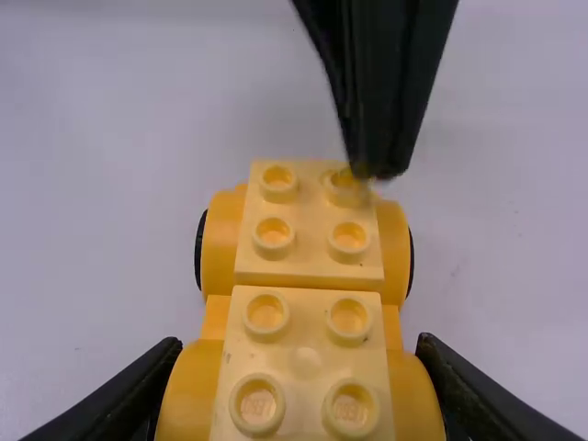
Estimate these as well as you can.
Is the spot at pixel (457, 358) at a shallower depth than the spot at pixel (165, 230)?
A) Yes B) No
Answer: A
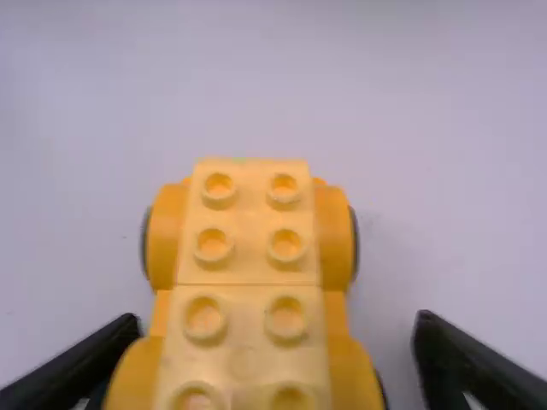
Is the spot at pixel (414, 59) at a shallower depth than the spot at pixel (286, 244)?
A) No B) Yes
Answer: A
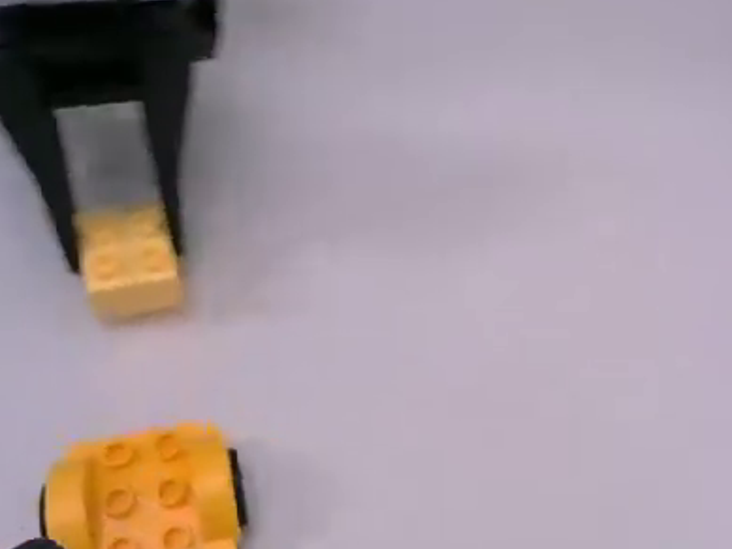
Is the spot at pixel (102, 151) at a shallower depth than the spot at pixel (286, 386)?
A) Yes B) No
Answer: B
